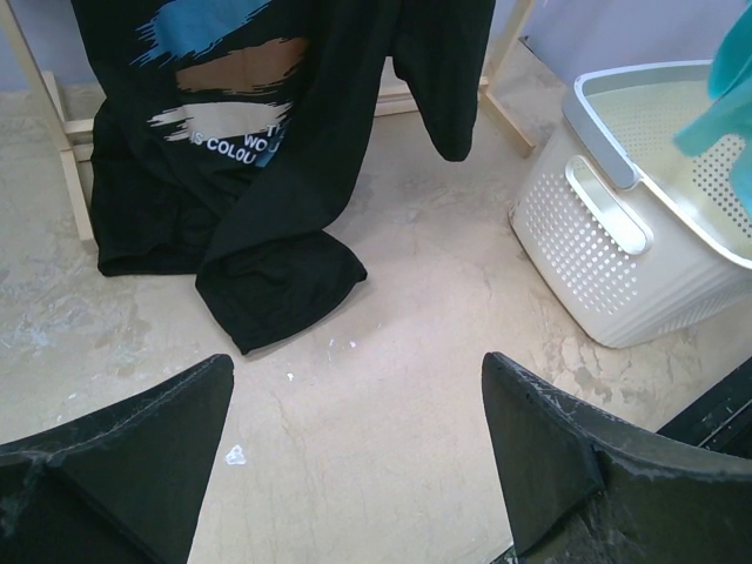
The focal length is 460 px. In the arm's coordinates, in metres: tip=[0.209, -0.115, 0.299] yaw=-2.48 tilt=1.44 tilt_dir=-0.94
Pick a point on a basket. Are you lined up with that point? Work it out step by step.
Basket: at (632, 228)
Where the gripper would land if lowered straight down: (297, 507)
Offset right in the picture ~ 0.280 m
Offset up in the picture ~ 0.222 m
Picture right, in the arm's axes = (cos(yaw), sin(yaw)) = (cos(-2.48), sin(-2.48)) = (-0.789, -0.614)
Picture up, in the arm's axes = (-sin(yaw), cos(yaw)) = (0.614, -0.789)
Move = offset right * picture right + offset up * picture up = 0.280 * (-0.789, -0.614) + 0.222 * (0.614, -0.789) = (-0.085, -0.347) m
Target = tip + move = (0.209, -0.115) + (-0.085, -0.347) = (0.124, -0.462) m
Distance to move = sqrt((-0.085)**2 + (-0.347)**2) = 0.357 m
Lined up (within 0.02 m)? 0.357 >= 0.02, so no
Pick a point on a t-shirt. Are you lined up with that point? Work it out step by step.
T-shirt: at (233, 122)
Where the gripper would land if lowered straight down: (297, 507)
Offset right in the picture ~ -0.105 m
Offset up in the picture ~ 0.336 m
Picture right, in the arm's axes = (cos(yaw), sin(yaw)) = (cos(-2.48), sin(-2.48)) = (-0.789, -0.614)
Picture up, in the arm's axes = (-sin(yaw), cos(yaw)) = (0.614, -0.789)
Move = offset right * picture right + offset up * picture up = -0.105 * (-0.789, -0.614) + 0.336 * (0.614, -0.789) = (0.289, -0.201) m
Target = tip + move = (0.209, -0.115) + (0.289, -0.201) = (0.498, -0.316) m
Distance to move = sqrt(0.289**2 + (-0.201)**2) = 0.352 m
Lined up (within 0.02 m)? 0.352 >= 0.02, so no
